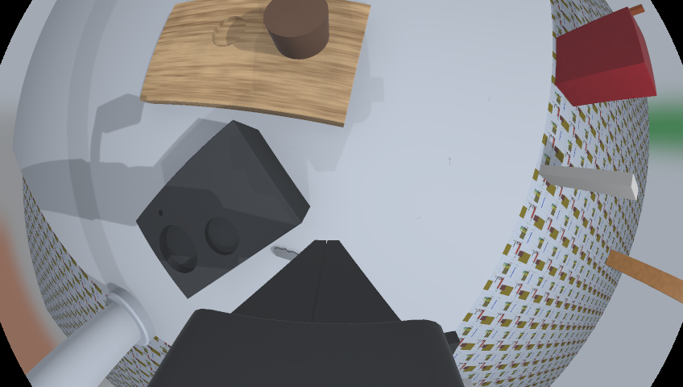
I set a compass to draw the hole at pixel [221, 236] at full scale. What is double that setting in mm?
26

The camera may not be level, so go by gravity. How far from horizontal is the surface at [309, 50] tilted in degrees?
90

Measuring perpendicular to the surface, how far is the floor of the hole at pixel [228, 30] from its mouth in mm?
5

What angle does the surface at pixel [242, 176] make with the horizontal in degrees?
0

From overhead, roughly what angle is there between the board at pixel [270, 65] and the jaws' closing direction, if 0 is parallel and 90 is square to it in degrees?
12

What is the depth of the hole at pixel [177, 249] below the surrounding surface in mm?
9

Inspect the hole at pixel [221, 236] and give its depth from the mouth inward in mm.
5

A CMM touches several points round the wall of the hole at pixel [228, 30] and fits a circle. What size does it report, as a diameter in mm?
31

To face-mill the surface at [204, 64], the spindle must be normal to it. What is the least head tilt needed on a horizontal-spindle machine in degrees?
90

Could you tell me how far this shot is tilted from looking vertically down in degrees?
8

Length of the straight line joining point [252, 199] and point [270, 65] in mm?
99

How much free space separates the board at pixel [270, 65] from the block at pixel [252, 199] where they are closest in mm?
14

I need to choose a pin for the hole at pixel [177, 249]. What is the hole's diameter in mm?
37

